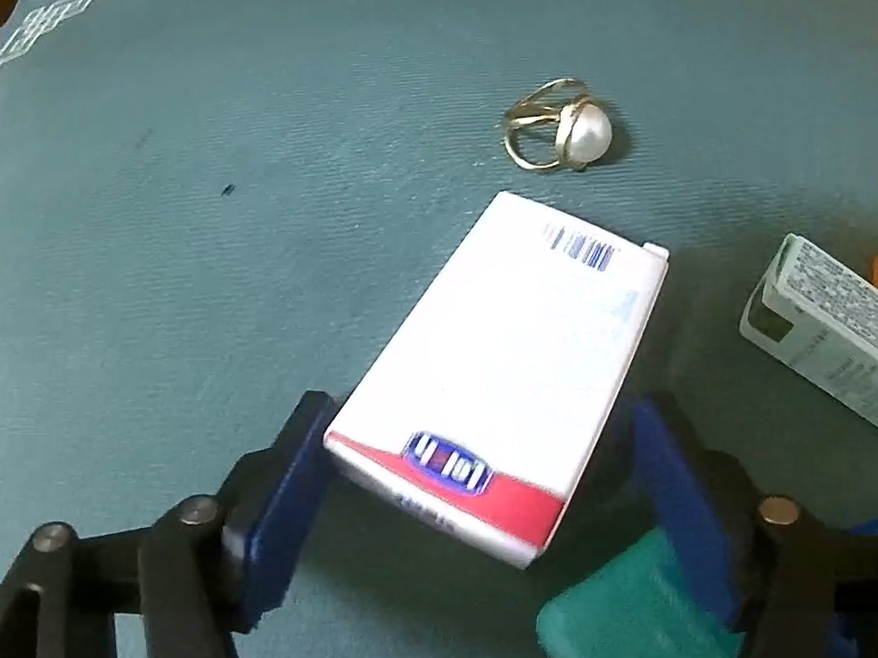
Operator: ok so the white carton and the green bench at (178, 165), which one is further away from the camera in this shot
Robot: green bench
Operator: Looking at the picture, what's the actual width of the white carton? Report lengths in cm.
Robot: 4.6
